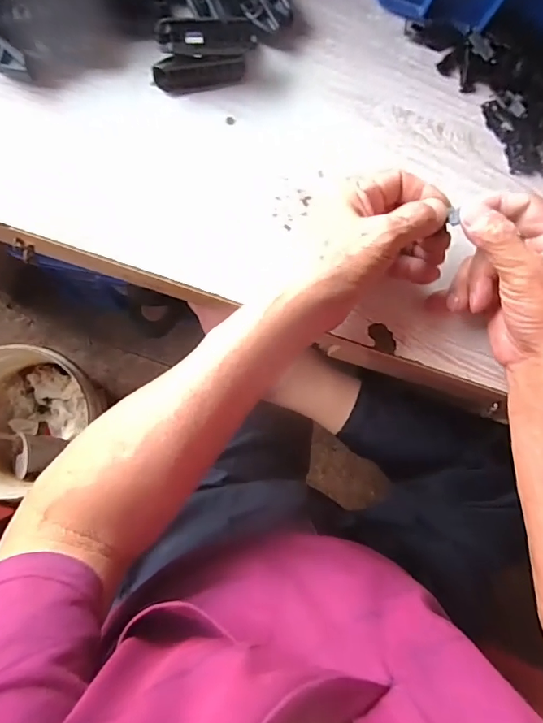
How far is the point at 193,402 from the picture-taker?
1.000 feet

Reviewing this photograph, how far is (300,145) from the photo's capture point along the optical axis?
0.39 meters

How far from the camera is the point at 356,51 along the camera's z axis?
0.40 m

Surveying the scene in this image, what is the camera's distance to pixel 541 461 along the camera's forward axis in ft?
1.05

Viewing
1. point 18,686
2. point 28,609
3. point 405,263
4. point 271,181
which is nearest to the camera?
point 18,686

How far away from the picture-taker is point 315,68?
397mm

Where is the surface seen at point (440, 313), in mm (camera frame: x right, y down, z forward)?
(135, -39, 386)

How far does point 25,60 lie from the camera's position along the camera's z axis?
0.35 meters

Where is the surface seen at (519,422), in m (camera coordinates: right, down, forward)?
(0.174, 0.043, 0.338)

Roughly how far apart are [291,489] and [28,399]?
0.72m

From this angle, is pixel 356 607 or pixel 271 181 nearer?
pixel 356 607

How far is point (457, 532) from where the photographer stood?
54.9cm

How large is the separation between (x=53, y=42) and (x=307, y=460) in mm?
495

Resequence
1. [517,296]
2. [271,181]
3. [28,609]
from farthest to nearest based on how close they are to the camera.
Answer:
[271,181], [517,296], [28,609]

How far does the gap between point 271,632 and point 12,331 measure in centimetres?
99.5

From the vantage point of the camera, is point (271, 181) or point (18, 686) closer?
point (18, 686)

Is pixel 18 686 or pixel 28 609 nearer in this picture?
pixel 18 686

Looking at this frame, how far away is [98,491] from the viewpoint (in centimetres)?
29.7

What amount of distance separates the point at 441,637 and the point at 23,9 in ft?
1.66

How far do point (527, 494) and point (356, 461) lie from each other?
0.28 m

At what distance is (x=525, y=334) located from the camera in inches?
12.29

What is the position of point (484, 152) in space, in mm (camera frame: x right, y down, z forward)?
(179, -177, 406)

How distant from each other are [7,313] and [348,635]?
3.450 feet
